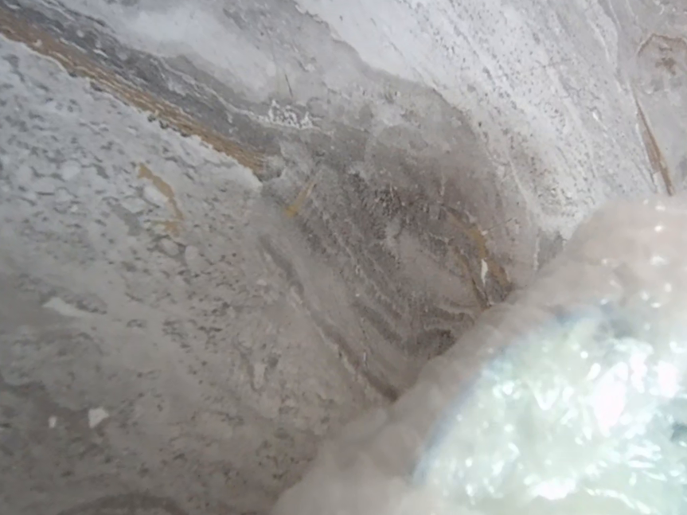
Let me know the depth of the point at (x=271, y=340). Reply in plain English.
The scene depth at the point at (x=271, y=340) is 13.0 centimeters.
Looking at this photo, what's the depth of the point at (x=295, y=210)? Reply in plain English.
The distance from the camera to the point at (x=295, y=210) is 13.9 centimeters.
Checking: how far is the point at (x=386, y=163) from my camera right now? Reply in plain English.
Looking through the camera, the point at (x=386, y=163) is about 15.4 centimeters away.
Please tell me the depth of the point at (x=633, y=149) as seen from the camera. Reply in plain English.
The estimated depth of the point at (x=633, y=149) from the camera is 21.1 centimeters.
I want to know how far the point at (x=386, y=163) is from the point at (x=295, y=210). Reply in plain English.
Measured in 3D, the distance from the point at (x=386, y=163) to the point at (x=295, y=210) is 3.2 centimeters.
The point at (x=302, y=406) is it farther from camera than the point at (x=534, y=231)?
No
